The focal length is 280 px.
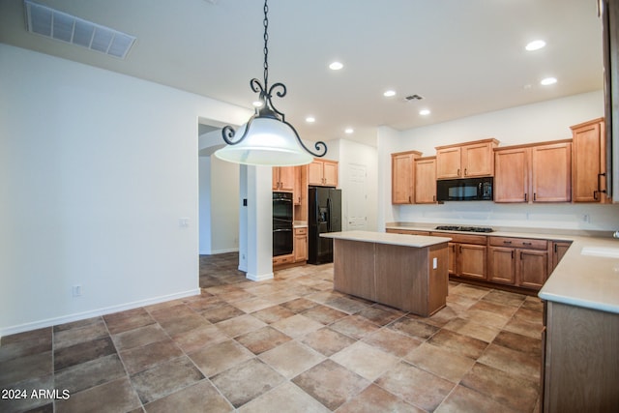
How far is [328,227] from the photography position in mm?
6340

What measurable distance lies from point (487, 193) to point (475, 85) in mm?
1829

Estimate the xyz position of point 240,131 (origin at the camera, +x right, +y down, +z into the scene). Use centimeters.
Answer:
(-48, -52, 192)

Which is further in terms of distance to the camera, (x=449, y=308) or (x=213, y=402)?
(x=449, y=308)

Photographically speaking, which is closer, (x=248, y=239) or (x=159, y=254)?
(x=159, y=254)

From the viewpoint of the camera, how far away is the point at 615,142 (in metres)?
1.25

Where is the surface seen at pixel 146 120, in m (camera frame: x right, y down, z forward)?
(-2.15, -1.14, 3.68)

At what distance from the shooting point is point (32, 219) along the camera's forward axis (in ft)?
9.70

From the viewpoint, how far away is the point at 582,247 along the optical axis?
294 cm

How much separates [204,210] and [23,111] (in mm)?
4730

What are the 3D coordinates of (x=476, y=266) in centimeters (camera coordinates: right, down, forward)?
(270, 97, 450)

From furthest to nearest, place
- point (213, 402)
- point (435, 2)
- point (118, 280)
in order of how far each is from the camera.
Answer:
point (118, 280) > point (435, 2) > point (213, 402)

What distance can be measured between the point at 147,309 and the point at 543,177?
19.3 ft

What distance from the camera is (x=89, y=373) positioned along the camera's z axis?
87.4 inches

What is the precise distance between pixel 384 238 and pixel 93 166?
3678 millimetres

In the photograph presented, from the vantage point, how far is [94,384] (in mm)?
2090

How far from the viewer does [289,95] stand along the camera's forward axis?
416 cm

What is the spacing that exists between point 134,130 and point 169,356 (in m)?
2.76

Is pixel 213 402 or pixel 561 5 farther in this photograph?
pixel 561 5

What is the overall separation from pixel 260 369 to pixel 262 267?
8.99 ft

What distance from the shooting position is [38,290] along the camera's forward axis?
9.80ft

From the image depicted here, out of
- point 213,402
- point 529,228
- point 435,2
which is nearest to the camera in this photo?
point 213,402

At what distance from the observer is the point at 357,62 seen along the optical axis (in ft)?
10.5
